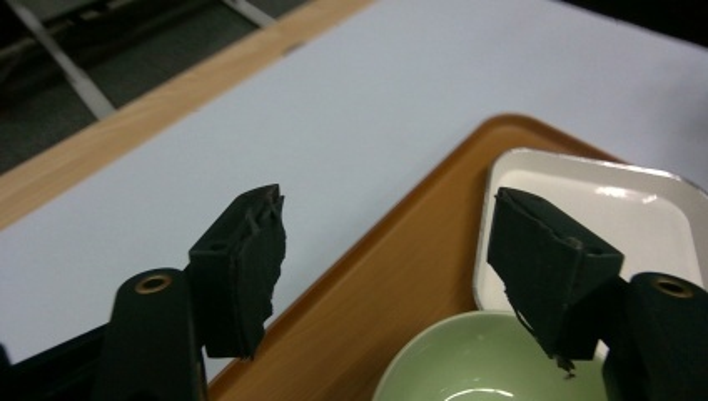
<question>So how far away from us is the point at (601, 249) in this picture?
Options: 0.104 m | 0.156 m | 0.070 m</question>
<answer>0.070 m</answer>
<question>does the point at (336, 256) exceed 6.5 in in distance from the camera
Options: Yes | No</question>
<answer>Yes</answer>
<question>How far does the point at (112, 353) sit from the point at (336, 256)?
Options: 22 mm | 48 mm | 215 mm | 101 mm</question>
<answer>215 mm</answer>
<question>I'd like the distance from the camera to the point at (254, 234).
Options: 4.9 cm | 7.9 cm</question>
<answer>7.9 cm</answer>
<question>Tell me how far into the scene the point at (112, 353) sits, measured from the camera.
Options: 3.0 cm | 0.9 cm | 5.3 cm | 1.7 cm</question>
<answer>5.3 cm</answer>
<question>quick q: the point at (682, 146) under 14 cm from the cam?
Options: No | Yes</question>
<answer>No</answer>
